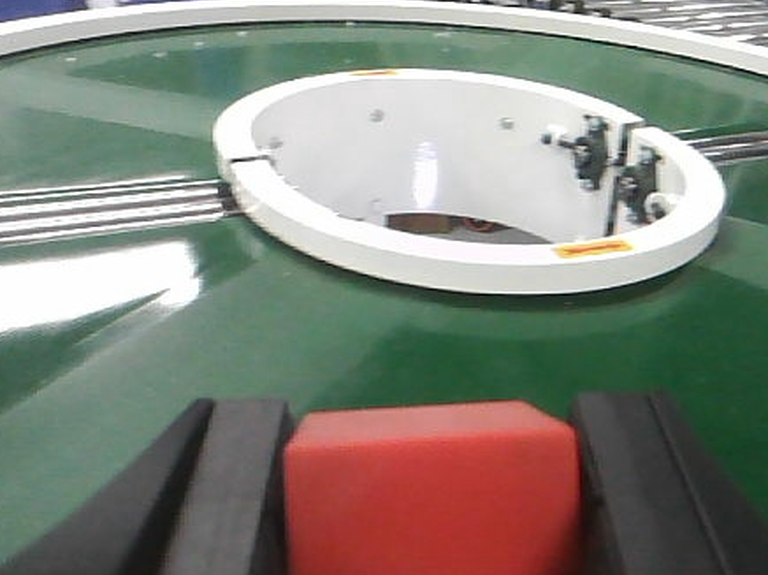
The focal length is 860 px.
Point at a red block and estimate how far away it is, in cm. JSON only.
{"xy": [434, 517], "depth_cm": 10.4}
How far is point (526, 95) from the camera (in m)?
1.295
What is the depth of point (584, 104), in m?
1.234
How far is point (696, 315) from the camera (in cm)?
79.2
